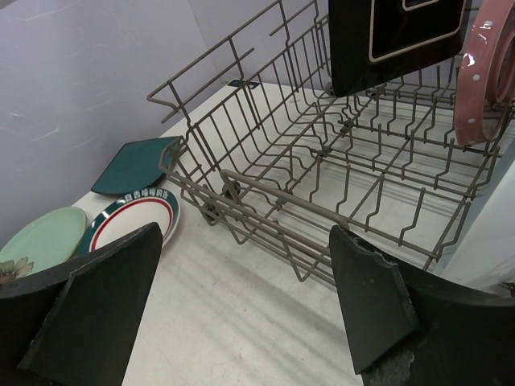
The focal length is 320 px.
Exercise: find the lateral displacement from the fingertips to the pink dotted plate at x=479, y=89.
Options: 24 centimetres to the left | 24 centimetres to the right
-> 24 centimetres to the right
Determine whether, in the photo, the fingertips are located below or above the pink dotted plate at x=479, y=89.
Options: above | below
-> below
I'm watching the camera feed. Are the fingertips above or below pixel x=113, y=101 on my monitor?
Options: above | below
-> below
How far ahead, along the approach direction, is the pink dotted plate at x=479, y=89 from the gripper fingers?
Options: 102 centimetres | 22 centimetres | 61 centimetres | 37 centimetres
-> 22 centimetres
